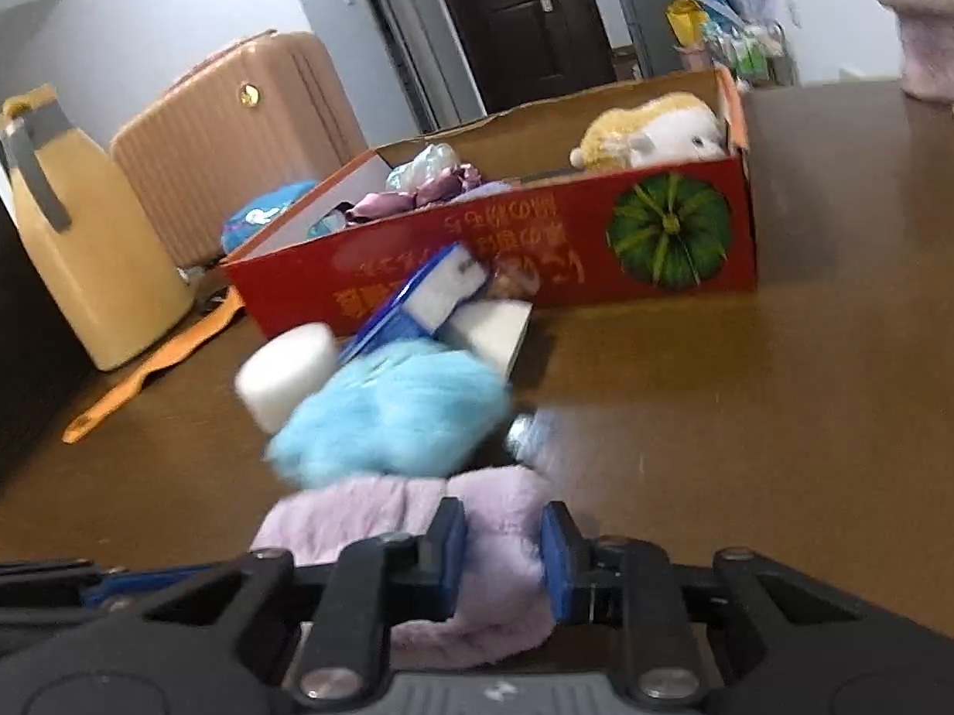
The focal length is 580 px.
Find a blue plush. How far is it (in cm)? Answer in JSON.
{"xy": [393, 417], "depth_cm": 20.2}
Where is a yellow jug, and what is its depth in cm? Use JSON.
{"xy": [83, 239], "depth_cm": 44.4}
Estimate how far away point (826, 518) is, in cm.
15.3
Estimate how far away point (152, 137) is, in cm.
57.5
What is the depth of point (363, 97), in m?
2.776
